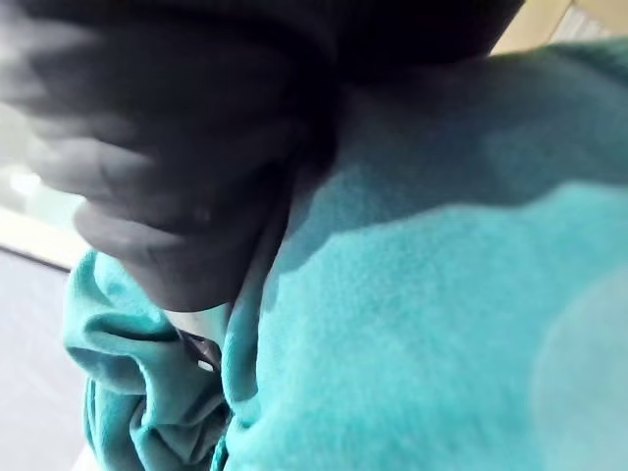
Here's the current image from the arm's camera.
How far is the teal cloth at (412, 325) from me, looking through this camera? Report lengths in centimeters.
5
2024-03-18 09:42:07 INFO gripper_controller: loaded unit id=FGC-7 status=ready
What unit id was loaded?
The loaded unit id is FGC-7.
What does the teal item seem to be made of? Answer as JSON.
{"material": "fabric"}
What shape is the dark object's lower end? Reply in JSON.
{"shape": "rounded"}
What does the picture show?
A blurry close-up shows teal fabric, some of it bunched up, with a dark, ridged object in front of it.
